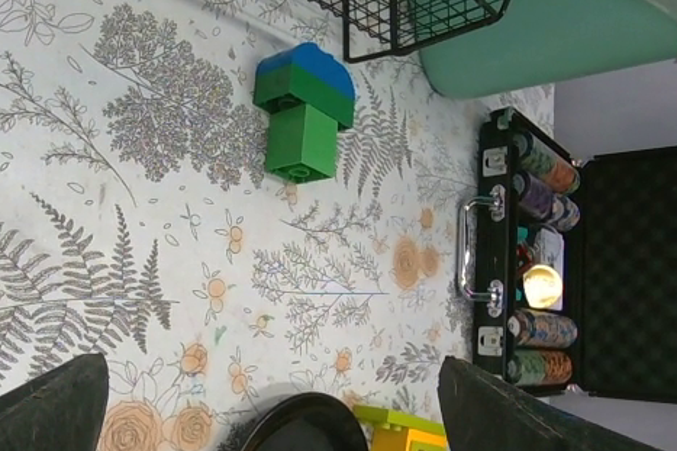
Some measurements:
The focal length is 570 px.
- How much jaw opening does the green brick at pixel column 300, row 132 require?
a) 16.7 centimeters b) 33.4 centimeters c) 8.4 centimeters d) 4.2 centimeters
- d
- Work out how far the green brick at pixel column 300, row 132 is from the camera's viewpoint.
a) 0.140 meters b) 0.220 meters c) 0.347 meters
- c
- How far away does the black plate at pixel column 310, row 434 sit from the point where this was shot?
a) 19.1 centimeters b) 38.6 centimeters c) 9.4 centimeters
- b
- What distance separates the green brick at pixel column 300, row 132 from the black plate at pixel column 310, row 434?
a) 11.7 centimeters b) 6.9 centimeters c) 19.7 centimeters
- c
